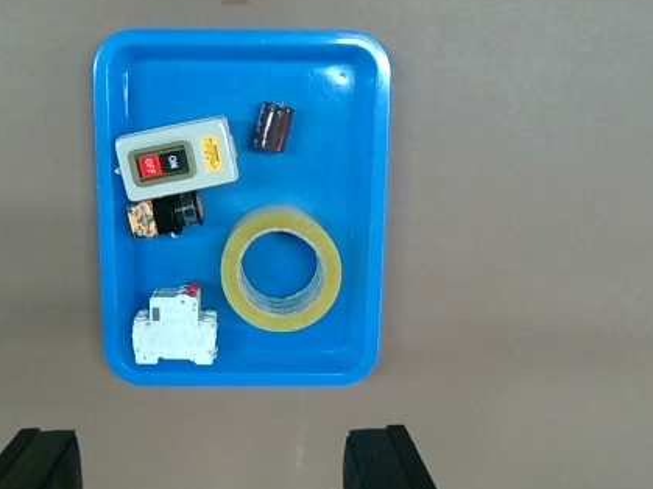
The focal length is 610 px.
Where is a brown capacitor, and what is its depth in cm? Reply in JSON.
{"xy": [275, 117], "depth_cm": 54.4}
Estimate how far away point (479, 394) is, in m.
0.622
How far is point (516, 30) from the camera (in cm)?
55.3
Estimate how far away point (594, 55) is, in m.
0.557
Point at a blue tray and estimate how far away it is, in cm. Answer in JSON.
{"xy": [158, 77], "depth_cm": 56.0}
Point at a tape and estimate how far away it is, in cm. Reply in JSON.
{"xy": [300, 310], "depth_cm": 55.9}
